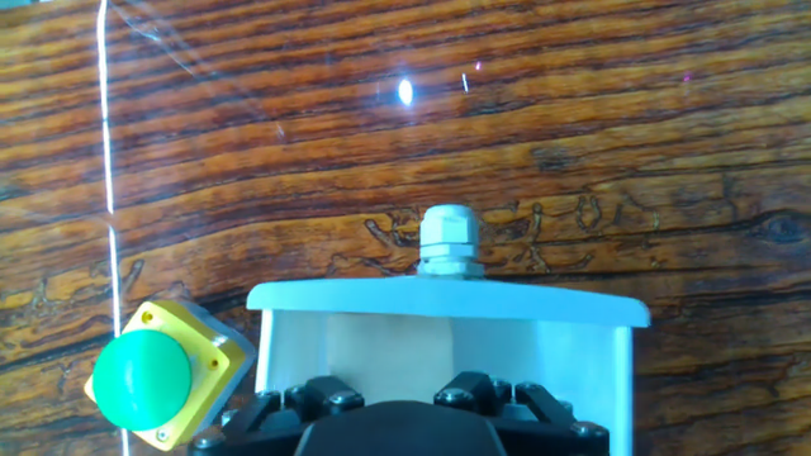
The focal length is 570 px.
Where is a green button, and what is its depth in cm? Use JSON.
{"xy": [142, 371], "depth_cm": 33.9}
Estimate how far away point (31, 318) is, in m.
0.438
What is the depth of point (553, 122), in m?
0.440
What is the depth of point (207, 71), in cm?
45.9
